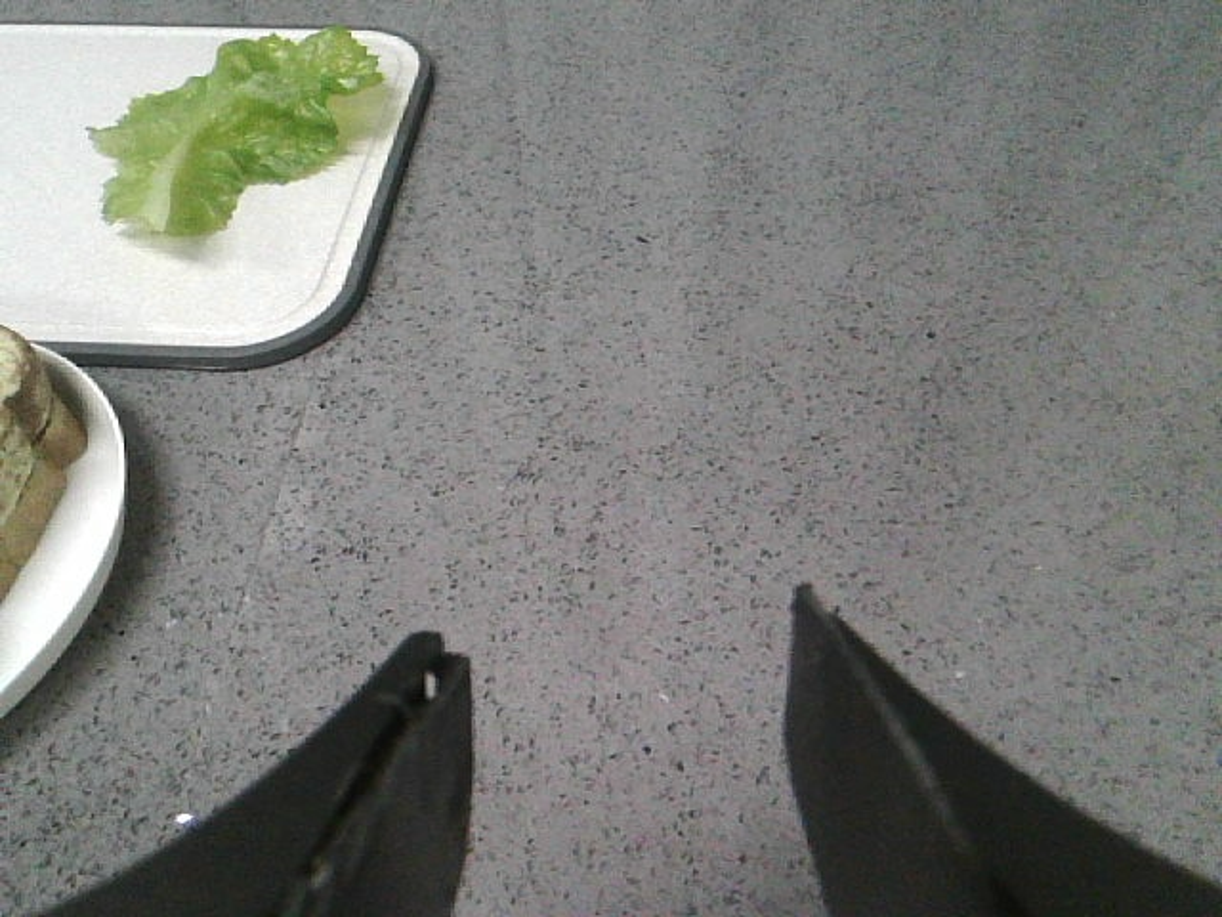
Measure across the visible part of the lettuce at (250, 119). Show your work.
Real span: about 13.8 cm
Endpoints: (103, 208), (366, 49)
Span in pixels = sqrt((366 - 103)^2 + (208 - 49)^2) = 307 px
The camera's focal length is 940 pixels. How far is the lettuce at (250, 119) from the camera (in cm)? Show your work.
Depth = focal length * real span / span in pixels = 940 * 13.8 / 307 = 42.3 cm
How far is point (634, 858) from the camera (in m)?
0.246
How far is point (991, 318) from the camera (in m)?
0.367
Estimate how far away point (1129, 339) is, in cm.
35.9
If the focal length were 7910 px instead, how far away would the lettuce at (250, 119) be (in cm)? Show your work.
Depth = focal length * real span / span in pixels = 7910 * 13.8 / 307 = 355.6 cm
